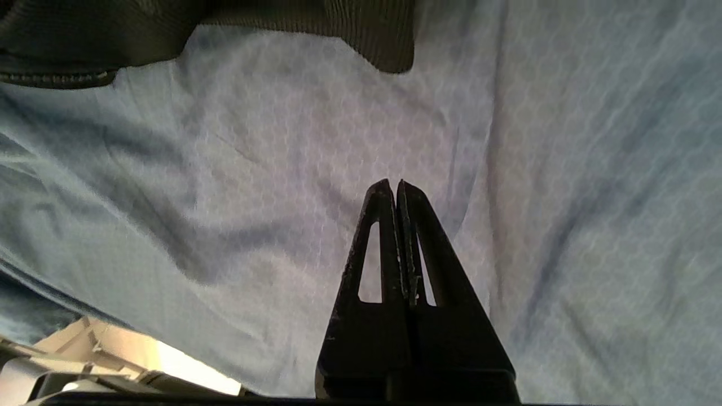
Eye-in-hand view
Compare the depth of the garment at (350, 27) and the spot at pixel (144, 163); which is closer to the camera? garment at (350, 27)
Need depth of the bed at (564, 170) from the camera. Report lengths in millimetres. 143
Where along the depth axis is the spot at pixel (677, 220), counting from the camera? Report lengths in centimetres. 13.3
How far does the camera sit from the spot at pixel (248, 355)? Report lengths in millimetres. 268
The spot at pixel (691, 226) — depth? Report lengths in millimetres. 133
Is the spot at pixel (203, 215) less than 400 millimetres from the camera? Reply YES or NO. YES
